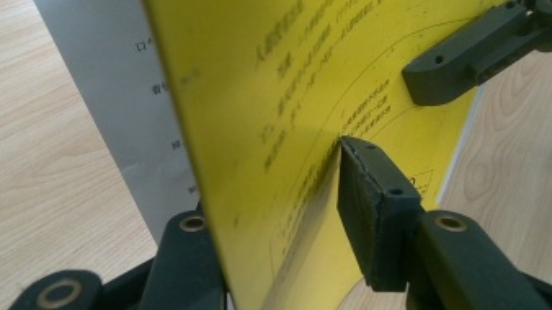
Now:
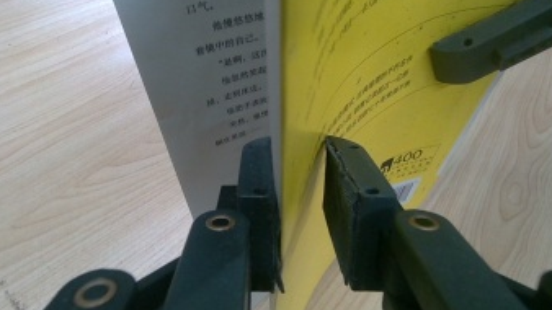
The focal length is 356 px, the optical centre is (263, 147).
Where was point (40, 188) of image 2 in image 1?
out of view
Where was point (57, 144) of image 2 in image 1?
[15, 135]
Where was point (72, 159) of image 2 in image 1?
[29, 149]
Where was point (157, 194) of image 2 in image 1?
[116, 182]
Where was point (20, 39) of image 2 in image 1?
out of view
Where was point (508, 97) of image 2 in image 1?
hidden
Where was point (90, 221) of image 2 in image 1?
[46, 210]
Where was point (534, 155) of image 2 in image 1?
[500, 137]
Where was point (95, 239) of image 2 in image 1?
[50, 227]
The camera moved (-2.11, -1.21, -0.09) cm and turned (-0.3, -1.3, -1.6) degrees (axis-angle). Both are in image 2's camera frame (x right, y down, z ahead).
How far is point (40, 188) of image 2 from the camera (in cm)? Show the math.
Match in image 1: out of view, so can't triangulate
Depth: about 22.1 cm
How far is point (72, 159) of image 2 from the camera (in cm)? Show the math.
Match in image 1: (29, 149)
Lens distortion: small
With the camera's turn undone = (29, 149) rotated by (0.3, 1.3, 1.6) degrees = (40, 141)
Disparity in x = 40 - 72 = -32 px
Pixels from centre = 40 - 263 = -223 px
Depth = (focal length * move right - pixels from centre * move ahead) / disparity = (356 * (-2.11) - (-223) * (-0.09)) / (-32) = (-751.16 - 20.07) / (-32) = -771.23 / (-32) = 24.1 cm
